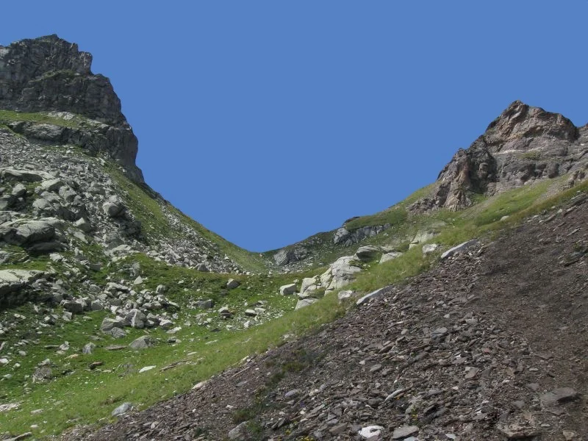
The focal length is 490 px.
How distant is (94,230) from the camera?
60.2m

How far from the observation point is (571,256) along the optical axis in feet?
64.3

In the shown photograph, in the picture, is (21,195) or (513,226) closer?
(513,226)

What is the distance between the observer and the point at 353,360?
682 inches

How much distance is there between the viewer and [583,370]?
12438 mm

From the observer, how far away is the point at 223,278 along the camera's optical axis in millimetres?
50938

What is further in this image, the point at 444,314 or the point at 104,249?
the point at 104,249

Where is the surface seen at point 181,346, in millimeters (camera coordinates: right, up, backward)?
(-8285, -9317, -36375)

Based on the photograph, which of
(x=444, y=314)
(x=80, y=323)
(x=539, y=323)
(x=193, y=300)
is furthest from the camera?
(x=193, y=300)

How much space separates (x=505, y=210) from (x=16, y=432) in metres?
62.5

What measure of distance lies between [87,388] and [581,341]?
2697cm

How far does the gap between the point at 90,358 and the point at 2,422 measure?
32.3 ft

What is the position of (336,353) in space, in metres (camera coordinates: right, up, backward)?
(1.64, -5.05, -18.75)

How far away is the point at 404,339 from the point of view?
17.4 metres

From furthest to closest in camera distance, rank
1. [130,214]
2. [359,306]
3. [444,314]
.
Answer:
1. [130,214]
2. [359,306]
3. [444,314]

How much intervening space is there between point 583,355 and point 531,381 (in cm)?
194

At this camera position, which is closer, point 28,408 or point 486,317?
point 486,317

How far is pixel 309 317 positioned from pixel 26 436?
14.5 m

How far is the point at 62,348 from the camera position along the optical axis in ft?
116

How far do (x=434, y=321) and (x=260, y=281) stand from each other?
34.4 metres

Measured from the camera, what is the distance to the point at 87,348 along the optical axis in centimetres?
3566

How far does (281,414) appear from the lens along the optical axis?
1520cm

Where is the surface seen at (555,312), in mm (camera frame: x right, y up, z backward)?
(8553, -2995, -16109)
